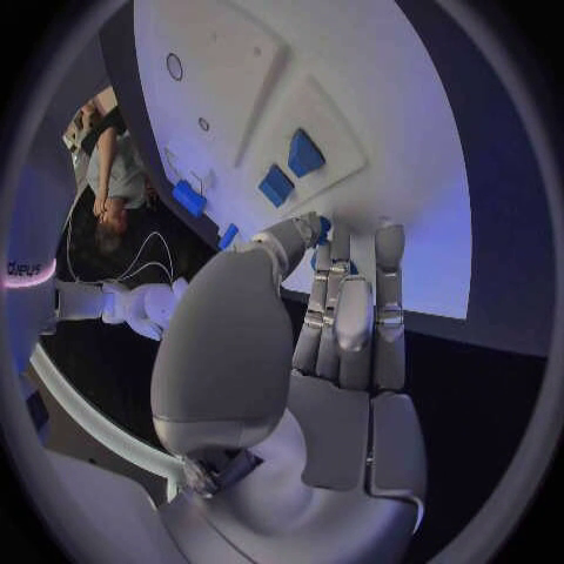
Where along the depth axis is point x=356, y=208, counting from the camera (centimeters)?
That's 11.2 cm.

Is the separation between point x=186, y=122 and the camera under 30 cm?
yes

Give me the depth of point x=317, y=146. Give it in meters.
Its depth is about 0.085 m.

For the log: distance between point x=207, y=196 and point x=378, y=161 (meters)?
It's about 0.259 m.

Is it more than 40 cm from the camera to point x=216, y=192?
no

